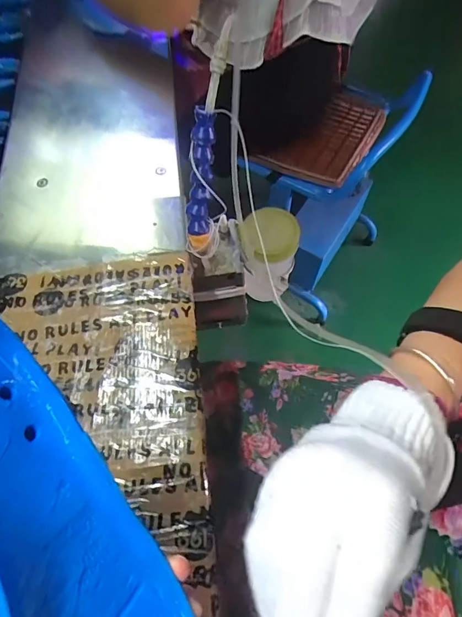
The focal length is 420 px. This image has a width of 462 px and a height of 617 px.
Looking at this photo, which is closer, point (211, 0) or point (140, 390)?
point (140, 390)

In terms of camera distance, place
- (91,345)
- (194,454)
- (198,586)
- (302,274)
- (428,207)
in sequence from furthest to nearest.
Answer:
(428,207)
(302,274)
(91,345)
(194,454)
(198,586)

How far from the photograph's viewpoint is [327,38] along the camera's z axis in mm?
730

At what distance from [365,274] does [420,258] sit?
0.949ft

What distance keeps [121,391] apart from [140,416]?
0.108 feet

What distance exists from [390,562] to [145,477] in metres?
0.24

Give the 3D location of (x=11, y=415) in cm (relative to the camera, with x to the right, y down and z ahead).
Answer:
(-11.1, 5.4, 21.3)

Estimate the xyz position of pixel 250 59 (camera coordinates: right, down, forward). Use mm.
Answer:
(33, -429, 725)

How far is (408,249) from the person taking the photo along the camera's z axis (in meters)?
1.59

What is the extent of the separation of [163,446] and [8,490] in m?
0.20

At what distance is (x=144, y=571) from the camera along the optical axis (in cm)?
23.2

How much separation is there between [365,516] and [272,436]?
32.5 centimetres

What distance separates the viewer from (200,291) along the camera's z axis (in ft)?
1.86

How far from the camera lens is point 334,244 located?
1068 millimetres

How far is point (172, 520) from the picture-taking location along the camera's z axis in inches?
13.92

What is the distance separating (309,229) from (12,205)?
684mm

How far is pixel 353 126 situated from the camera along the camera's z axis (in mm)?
994

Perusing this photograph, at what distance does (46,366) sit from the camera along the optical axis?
16.78 inches

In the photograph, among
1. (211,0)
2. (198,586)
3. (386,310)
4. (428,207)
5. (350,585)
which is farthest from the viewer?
(386,310)

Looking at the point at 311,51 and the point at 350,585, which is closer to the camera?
the point at 350,585

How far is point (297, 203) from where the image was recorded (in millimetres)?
971

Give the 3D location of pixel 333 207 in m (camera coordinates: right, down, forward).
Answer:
(0.229, -0.225, 0.938)

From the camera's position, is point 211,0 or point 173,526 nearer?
point 173,526
